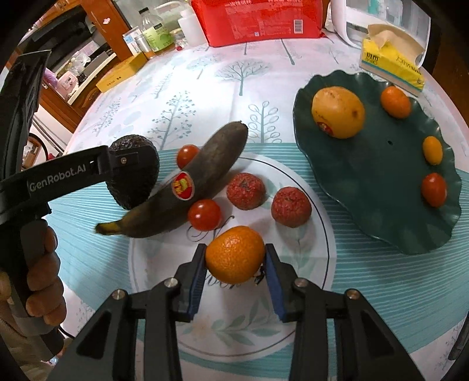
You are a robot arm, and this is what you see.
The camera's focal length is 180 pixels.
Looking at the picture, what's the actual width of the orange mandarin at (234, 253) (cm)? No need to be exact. I'd put it at 4 cm.
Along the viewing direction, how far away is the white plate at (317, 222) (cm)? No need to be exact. About 14 cm.
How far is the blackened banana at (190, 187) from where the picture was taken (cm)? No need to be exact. That's 14 cm.
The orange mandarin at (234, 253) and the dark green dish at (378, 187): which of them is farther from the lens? The dark green dish is further.
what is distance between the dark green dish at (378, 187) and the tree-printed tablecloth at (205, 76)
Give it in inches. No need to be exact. 12 in or so.
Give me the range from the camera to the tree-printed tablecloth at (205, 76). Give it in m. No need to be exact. I'd say 0.25 m.
